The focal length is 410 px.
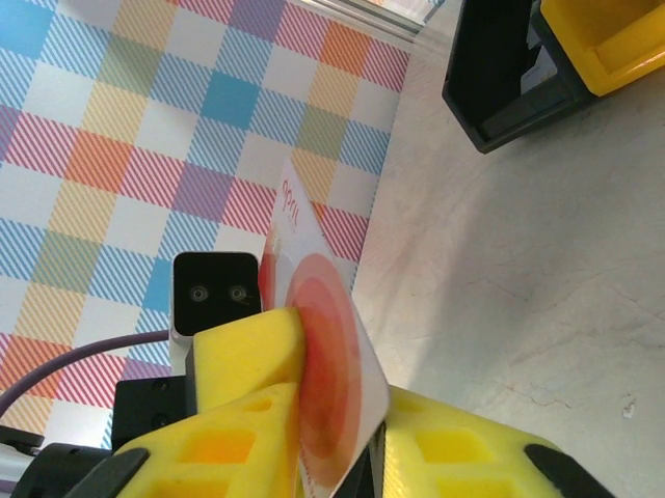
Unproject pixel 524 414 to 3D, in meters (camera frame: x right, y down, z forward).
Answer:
(0.137, 0.115, 0.283)

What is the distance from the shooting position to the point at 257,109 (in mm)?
745

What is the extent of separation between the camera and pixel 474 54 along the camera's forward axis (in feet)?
1.23

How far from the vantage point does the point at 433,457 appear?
7.1cm

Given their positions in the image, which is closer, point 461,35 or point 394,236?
point 461,35

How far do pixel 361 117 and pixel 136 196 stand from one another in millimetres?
437

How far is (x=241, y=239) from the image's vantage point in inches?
28.81

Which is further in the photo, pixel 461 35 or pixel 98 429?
pixel 98 429

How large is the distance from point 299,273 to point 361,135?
0.72m

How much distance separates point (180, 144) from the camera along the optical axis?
710 millimetres

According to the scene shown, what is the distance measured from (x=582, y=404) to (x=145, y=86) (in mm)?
752

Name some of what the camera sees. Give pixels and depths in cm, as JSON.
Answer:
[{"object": "credit card", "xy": [329, 332], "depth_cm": 9.2}]

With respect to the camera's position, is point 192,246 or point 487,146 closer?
point 487,146

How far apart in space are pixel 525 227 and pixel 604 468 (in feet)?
0.59

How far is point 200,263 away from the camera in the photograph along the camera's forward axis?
7.68 inches

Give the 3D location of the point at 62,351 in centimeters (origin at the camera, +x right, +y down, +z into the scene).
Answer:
(-43.0, 16.4, 65.7)

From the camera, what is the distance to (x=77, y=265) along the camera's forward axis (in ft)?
2.18

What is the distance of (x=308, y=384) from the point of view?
0.335ft
